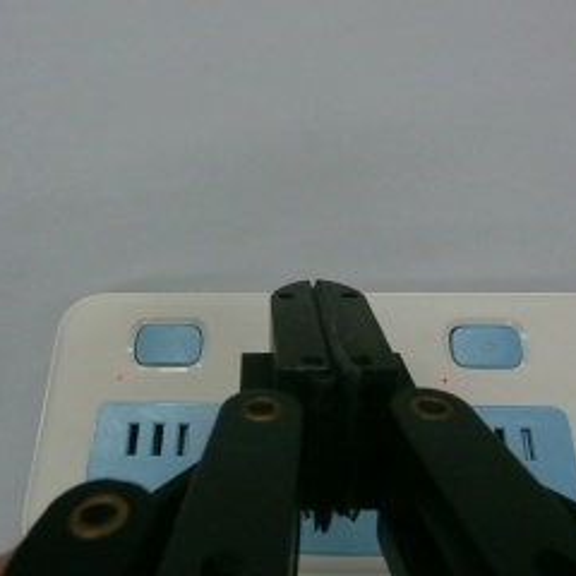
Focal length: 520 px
<question>How long do you think the small blue button seen at (486, 344) is?</question>
<answer>roughly 18 millimetres</answer>
<question>Checking: how far is the small blue button seen at (486, 344) from my camera right now?</question>
<answer>roughly 136 millimetres</answer>
<question>I'm curious how wide the small blue button seen at (486, 344) is.</question>
<answer>roughly 12 millimetres</answer>
